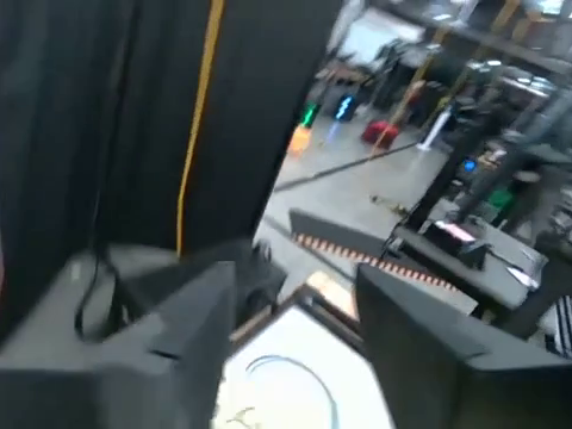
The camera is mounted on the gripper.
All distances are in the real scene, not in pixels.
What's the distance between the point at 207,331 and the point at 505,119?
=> About 1269 millimeters.
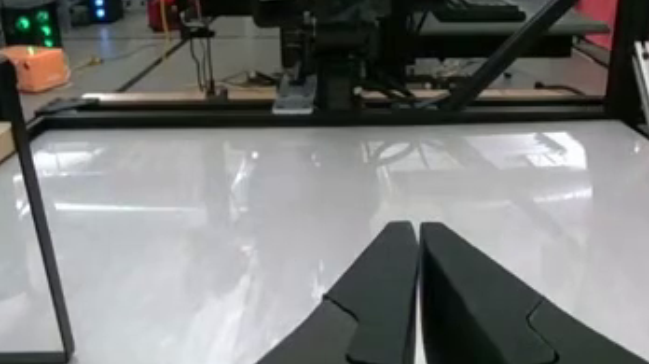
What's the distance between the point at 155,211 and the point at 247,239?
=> About 102 millimeters.
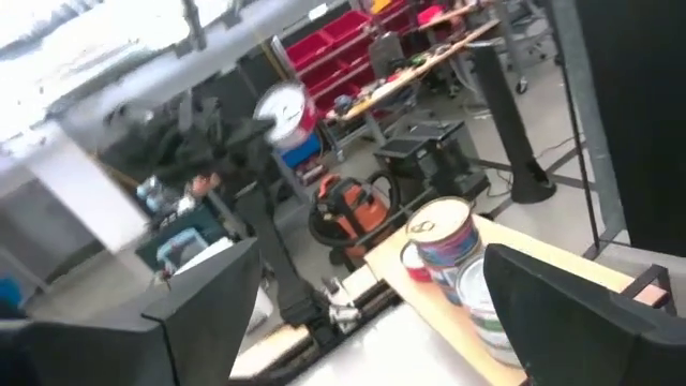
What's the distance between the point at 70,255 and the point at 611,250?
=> About 5681 millimeters.
